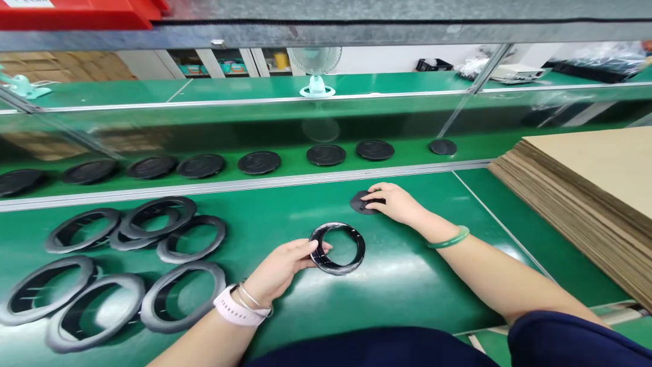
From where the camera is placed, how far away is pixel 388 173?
0.519 metres

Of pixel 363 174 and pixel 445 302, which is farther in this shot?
pixel 363 174

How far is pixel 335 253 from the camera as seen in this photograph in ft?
1.211

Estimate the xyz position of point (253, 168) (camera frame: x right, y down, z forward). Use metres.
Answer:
(-0.200, -0.058, 0.527)

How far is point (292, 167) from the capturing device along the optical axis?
0.529 metres

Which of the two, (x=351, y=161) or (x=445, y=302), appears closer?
(x=445, y=302)

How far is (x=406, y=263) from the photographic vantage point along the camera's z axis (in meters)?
0.350

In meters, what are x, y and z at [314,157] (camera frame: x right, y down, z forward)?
(-0.033, -0.104, 0.548)

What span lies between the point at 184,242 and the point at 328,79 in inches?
84.32

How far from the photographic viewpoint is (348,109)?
40.74 inches

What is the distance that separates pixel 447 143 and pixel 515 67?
37.81 inches

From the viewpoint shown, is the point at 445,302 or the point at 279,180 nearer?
the point at 445,302

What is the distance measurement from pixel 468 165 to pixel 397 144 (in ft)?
0.748

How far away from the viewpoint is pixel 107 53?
1.281 m

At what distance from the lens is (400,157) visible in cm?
56.4

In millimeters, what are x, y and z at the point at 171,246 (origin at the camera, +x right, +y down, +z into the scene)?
(-317, 169, 408)

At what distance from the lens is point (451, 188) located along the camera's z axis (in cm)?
47.1

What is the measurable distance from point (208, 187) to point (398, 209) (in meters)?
0.414

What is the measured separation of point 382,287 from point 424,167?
42.5 cm

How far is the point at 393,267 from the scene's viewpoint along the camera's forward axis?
0.349m

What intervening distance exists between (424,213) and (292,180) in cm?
30.8
